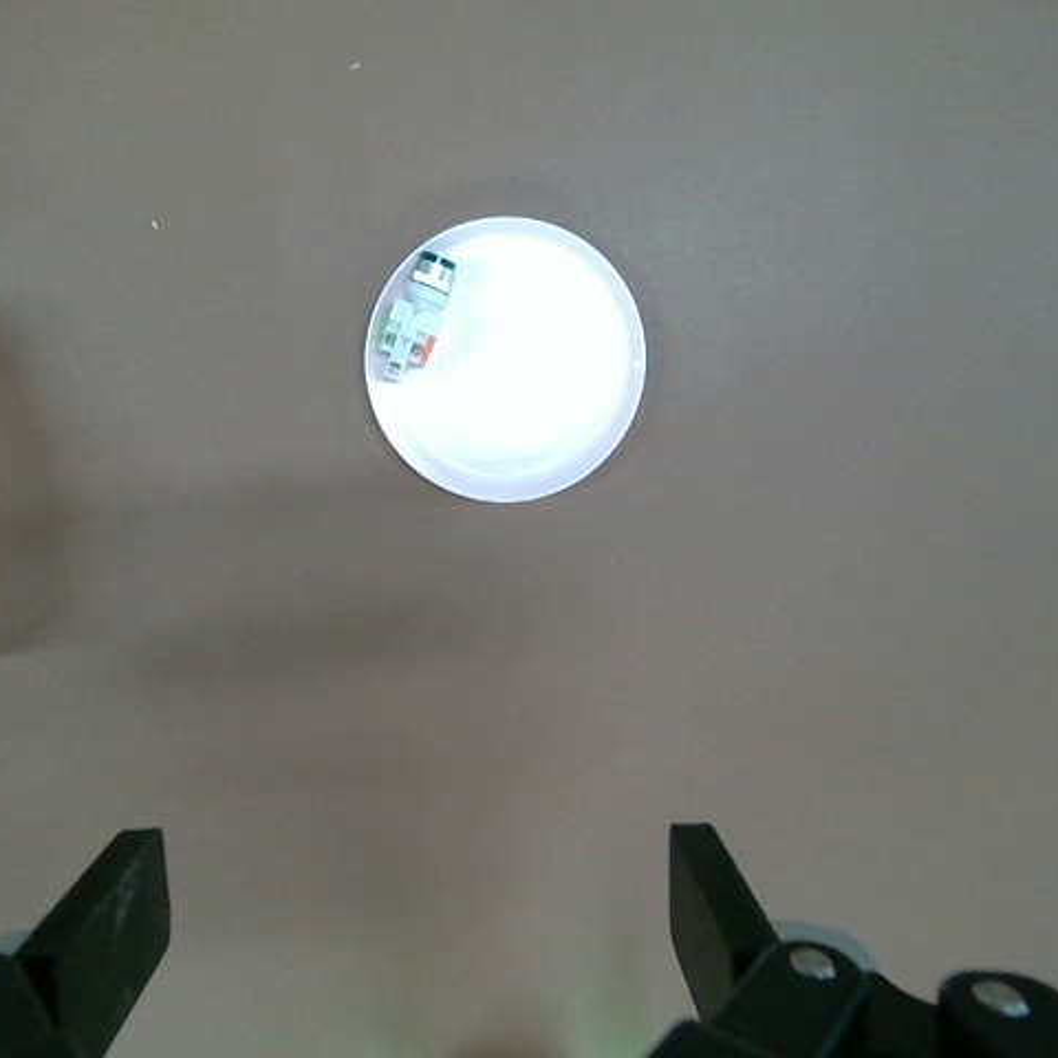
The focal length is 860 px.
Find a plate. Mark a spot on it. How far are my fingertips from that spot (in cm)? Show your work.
Where the fingertips would meet: at (418, 843), depth ≈ 16.4 cm
Plate: at (521, 402), depth ≈ 58.2 cm
Ahead = object depth - fingertip depth = 58.2 - 16.4 = 41.8 cm
Right of the fingertips ≈ 4.3 cm
Down from the fingertips ≈ -14.8 cm
Total distance = √(ahead² + right² + down²) = √(41.8² + 4.3² + (-14.8)²) = 44.6 cm
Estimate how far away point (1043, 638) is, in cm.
60.6
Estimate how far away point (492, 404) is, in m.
0.583
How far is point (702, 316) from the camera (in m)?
0.572
